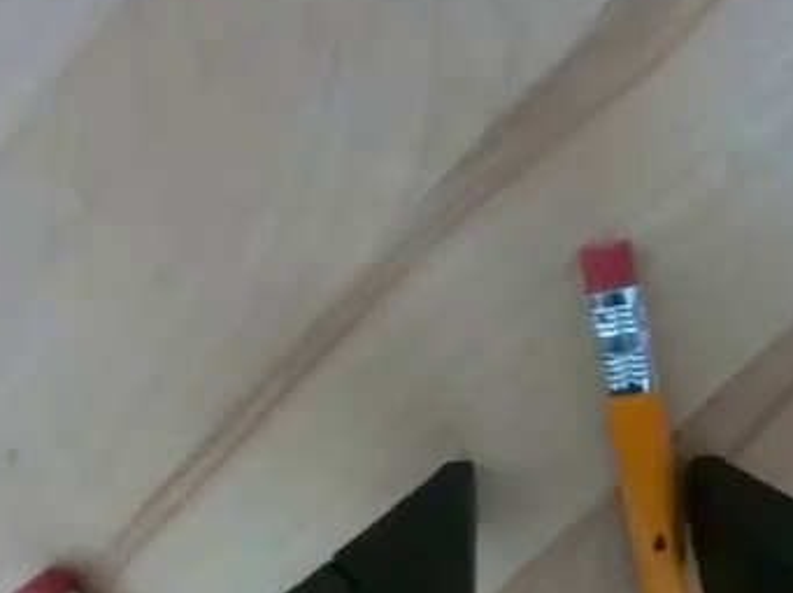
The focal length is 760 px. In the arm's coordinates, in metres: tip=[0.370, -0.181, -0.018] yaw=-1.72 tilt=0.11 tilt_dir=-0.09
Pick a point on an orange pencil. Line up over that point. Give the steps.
Orange pencil: pixel (654, 543)
Spot straight below the gripper: (577, 485)
Offset right in the image ~ 0.008 m
Offset up in the image ~ 0.000 m
Image right, in the arm's axes = (cos(yaw), sin(yaw)) = (cos(-1.72), sin(-1.72)) = (-0.149, -0.989)
Image up, in the arm's axes = (-sin(yaw), cos(yaw)) = (0.989, -0.149)
Move = offset right * image right + offset up * image up = 0.008 * (-0.149, -0.989) + 0.000 * (0.989, -0.149) = (-0.001, -0.008) m
Goal = tip + move = (0.370, -0.181) + (-0.001, -0.008) = (0.369, -0.189) m
Length of the move = sqrt((-0.001)**2 + (-0.008)**2) = 0.008 m
Lined up already (within 0.02 m)? 0.008 < 0.02, so yes
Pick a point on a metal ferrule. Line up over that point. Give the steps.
Metal ferrule: pixel (619, 352)
Spot straight below the gripper: (577, 485)
Offset right in the image ~ 0.003 m
Offset up in the image ~ 0.024 m
Image right, in the arm's axes = (cos(yaw), sin(yaw)) = (cos(-1.72), sin(-1.72)) = (-0.149, -0.989)
Image up, in the arm's axes = (-sin(yaw), cos(yaw)) = (0.989, -0.149)
Move = offset right * image right + offset up * image up = 0.003 * (-0.149, -0.989) + 0.024 * (0.989, -0.149) = (0.023, -0.007) m
Goal = tip + move = (0.370, -0.181) + (0.023, -0.007) = (0.393, -0.188) m
Length of the move = sqrt(0.023**2 + (-0.007)**2) = 0.024 m
Lined up already (within 0.02 m)? 0.024 >= 0.02, so no
